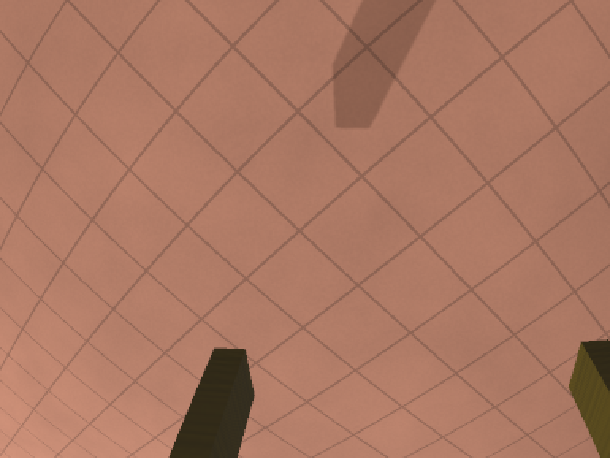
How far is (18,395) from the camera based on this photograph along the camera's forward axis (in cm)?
18.5

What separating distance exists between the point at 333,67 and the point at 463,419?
0.12 meters

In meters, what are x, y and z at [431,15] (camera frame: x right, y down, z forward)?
(0.028, -0.049, 0.099)

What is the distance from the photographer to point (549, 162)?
109 millimetres

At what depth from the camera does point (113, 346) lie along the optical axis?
0.519 feet

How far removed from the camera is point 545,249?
12.0 cm

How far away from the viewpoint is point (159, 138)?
122 mm

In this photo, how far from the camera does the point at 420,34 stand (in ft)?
0.33

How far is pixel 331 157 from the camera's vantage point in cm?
11.8

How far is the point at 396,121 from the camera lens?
0.366ft

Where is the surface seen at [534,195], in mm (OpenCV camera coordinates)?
(59, -9, 114)

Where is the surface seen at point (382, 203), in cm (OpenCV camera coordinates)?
(2.0, -0.6, 12.1)

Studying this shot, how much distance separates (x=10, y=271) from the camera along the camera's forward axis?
0.500ft

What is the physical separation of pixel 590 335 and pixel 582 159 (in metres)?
0.06

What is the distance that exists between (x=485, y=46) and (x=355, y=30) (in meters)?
0.03
